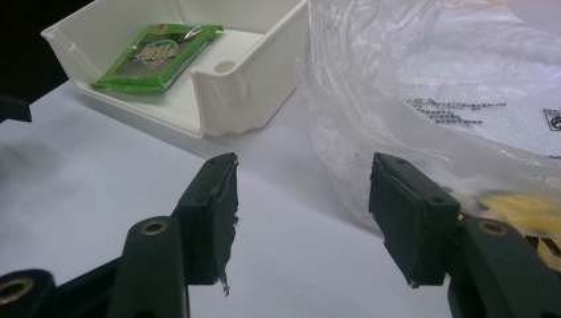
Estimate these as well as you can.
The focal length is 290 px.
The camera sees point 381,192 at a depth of 9.0 cm.
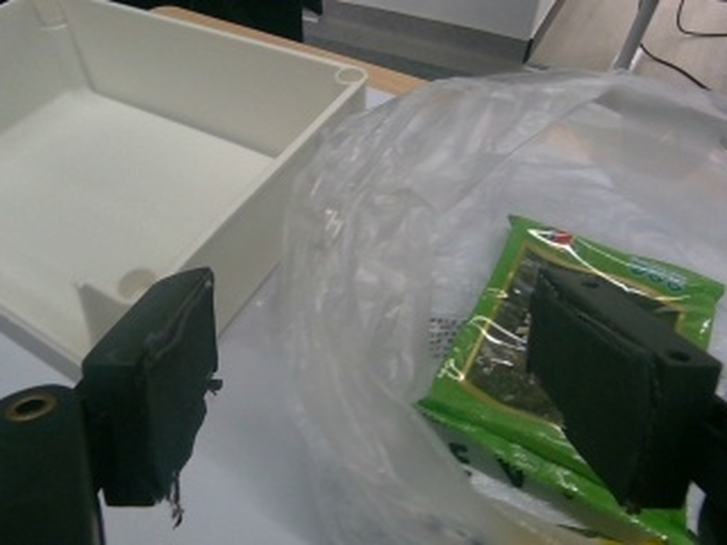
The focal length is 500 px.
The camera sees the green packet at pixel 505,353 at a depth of 23.9 cm.
